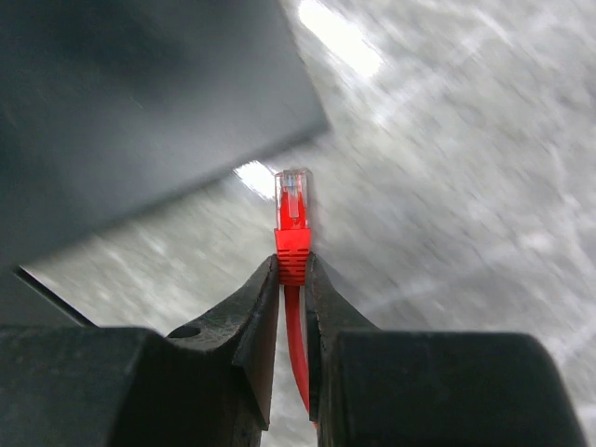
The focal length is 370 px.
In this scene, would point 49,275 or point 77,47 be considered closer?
point 77,47

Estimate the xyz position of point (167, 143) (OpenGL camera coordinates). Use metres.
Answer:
(-0.046, 0.026, -0.123)

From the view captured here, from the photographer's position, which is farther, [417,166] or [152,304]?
[152,304]

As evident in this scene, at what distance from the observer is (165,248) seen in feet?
0.52

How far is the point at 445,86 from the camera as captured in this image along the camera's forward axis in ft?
0.43

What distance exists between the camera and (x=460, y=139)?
134 mm

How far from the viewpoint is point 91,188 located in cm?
13.0

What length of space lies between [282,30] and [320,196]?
60 mm

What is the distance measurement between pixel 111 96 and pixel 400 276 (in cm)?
12.4

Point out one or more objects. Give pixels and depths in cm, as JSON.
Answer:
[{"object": "plug", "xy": [292, 200], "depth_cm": 14.1}]

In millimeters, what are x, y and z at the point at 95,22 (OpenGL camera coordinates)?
(-67, 64, -116)

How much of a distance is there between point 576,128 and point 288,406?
16.3cm

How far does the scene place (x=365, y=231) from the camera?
0.15m

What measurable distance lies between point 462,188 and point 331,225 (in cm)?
5.2

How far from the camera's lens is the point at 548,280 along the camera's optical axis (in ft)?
0.46

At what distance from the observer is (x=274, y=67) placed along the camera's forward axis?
0.369 ft

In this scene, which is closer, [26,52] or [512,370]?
[512,370]

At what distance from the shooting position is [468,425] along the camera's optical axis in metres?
0.03
